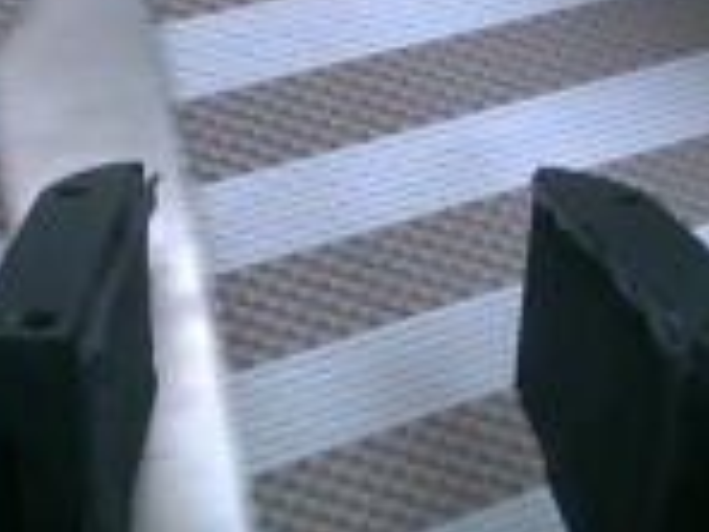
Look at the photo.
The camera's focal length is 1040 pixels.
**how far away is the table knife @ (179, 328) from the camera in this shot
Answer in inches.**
I'd estimate 4.5 in.

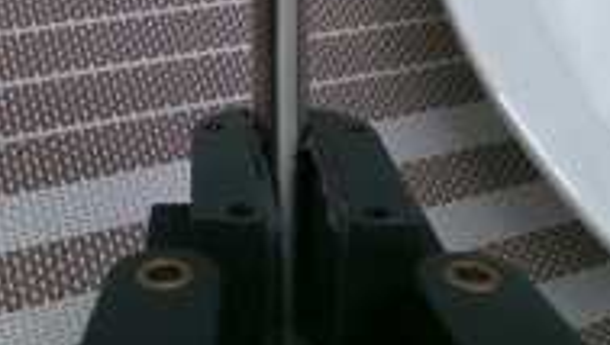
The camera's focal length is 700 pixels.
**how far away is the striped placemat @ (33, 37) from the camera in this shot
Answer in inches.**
I'd estimate 5.8 in.

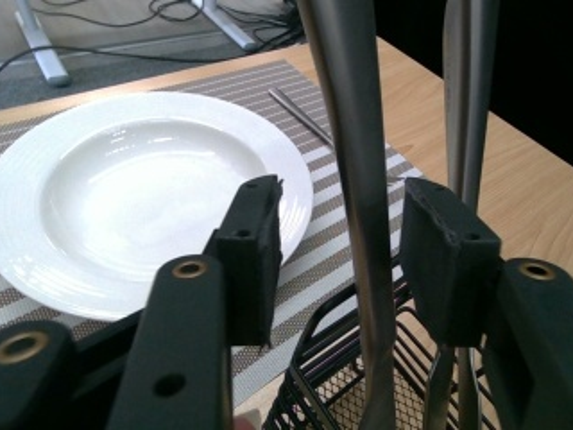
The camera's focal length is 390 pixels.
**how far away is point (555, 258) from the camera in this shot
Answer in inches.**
I'd estimate 12.5 in.

